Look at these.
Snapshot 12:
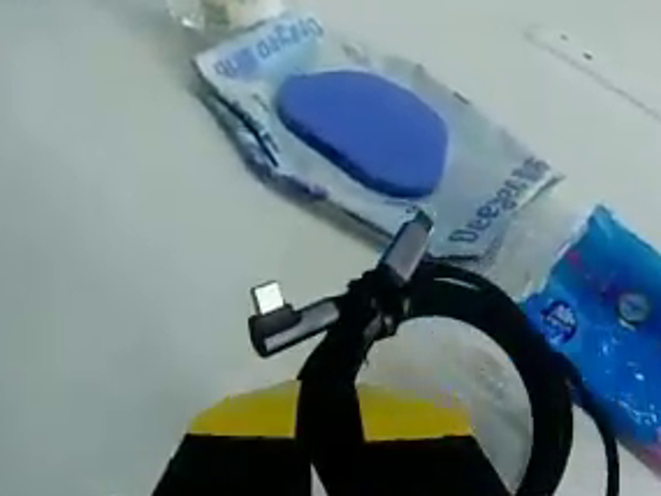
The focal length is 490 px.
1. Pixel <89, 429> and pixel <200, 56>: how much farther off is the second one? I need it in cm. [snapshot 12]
11 cm.
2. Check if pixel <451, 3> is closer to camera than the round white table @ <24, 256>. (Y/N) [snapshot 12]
N.
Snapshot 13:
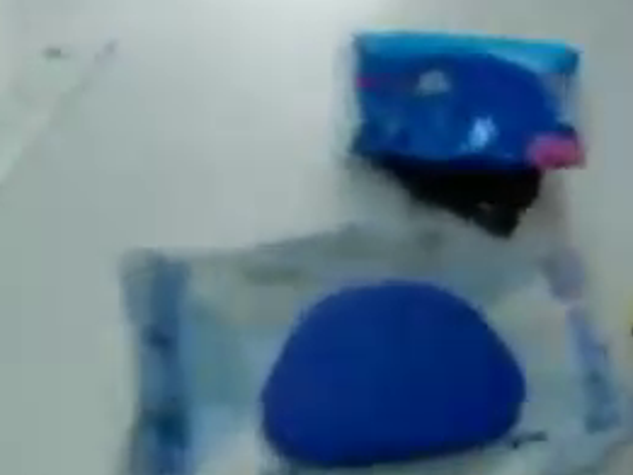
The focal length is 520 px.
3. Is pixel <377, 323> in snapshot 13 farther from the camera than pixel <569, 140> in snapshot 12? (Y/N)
N.
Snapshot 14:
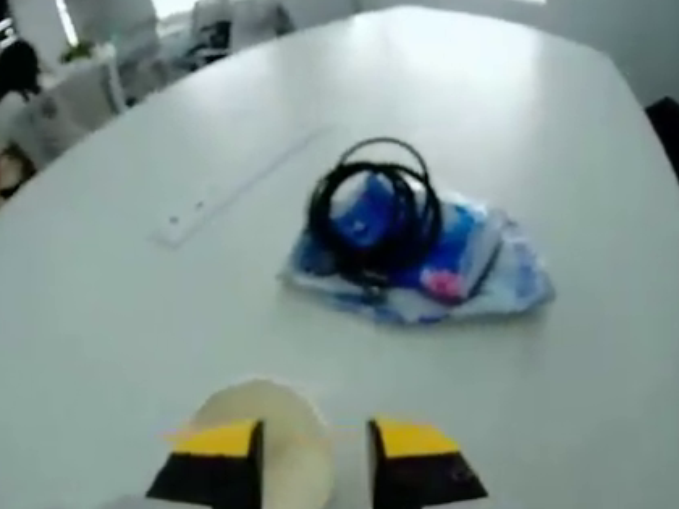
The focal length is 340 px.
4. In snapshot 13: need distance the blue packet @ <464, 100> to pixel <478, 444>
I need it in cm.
17 cm.
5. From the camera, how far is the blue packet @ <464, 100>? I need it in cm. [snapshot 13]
25 cm.
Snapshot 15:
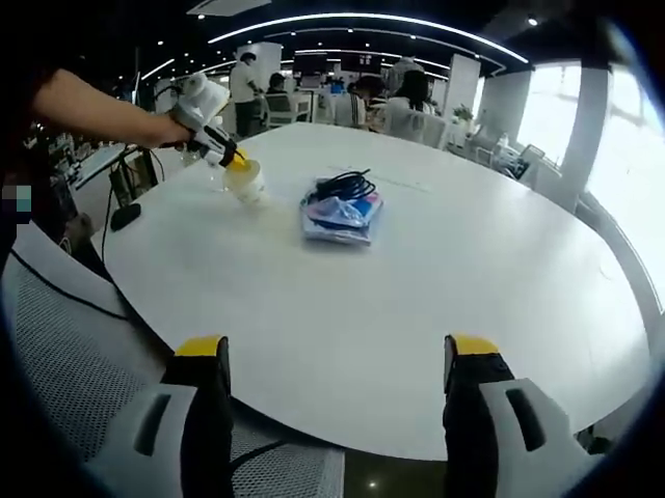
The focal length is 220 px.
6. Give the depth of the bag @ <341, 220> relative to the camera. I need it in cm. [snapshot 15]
36 cm.
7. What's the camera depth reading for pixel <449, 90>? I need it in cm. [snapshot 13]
26 cm.
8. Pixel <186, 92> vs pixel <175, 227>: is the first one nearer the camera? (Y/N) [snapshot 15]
Y.
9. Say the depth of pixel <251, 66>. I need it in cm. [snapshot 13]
32 cm.
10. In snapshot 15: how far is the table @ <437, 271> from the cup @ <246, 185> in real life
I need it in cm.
34 cm.
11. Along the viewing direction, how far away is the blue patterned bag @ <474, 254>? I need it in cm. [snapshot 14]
24 cm.
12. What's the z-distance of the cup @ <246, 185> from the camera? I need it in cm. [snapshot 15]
34 cm.
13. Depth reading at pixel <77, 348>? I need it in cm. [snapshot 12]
18 cm.
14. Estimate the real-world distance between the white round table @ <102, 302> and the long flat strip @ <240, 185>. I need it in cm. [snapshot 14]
20 cm.
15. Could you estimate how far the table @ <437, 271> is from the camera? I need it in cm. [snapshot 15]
31 cm.
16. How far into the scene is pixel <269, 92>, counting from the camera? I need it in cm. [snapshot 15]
228 cm.
